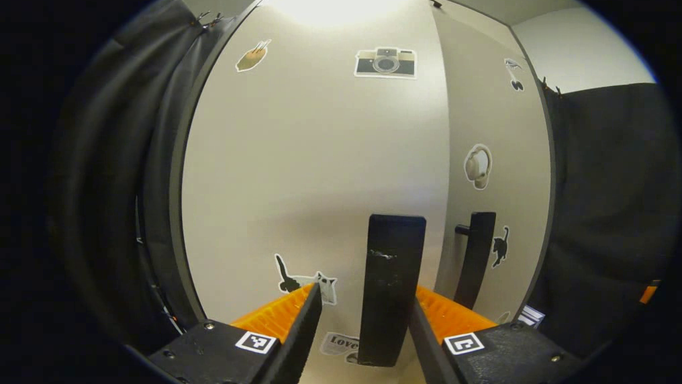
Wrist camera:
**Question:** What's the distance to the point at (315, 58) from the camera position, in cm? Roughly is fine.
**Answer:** 14 cm

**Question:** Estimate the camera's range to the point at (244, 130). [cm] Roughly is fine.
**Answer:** 15 cm

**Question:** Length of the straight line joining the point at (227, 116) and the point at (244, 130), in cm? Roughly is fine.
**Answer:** 3 cm

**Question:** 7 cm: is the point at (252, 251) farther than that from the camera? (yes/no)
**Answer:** Yes

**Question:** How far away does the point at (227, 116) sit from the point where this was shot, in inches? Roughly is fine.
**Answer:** 6 in

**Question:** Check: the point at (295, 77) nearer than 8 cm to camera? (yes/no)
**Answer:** No

